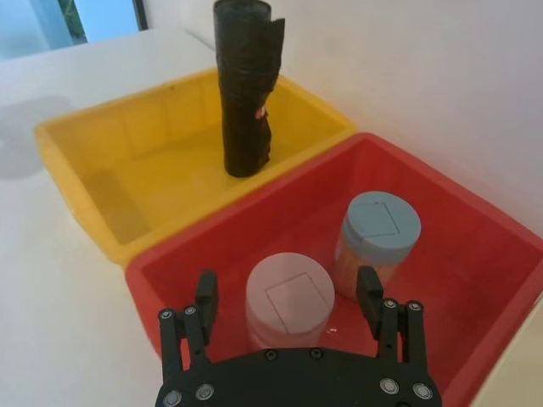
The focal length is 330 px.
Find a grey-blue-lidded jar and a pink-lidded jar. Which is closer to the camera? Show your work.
Grey-blue-lidded jar: pixel (378, 225), depth ≈ 22.2 cm
Pink-lidded jar: pixel (289, 299), depth ≈ 18.5 cm
Comparison: 18.5 < 22.2
Answer: pink-lidded jar
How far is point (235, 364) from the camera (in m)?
0.110
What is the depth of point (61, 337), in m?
0.247
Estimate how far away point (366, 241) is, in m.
0.216
